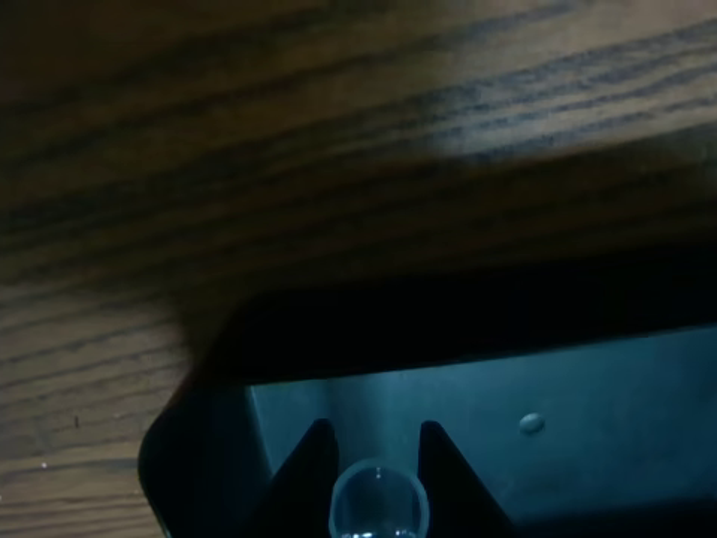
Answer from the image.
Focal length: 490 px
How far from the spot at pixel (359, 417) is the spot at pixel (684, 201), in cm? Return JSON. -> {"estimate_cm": 10.4}
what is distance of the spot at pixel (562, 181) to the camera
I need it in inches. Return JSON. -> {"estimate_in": 4.5}
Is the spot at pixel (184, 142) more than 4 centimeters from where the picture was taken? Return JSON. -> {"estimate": true}
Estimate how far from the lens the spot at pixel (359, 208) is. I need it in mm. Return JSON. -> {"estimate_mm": 113}
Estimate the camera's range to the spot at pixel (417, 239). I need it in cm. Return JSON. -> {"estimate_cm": 11.8}
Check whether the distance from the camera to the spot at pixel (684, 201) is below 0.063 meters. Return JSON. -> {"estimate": false}
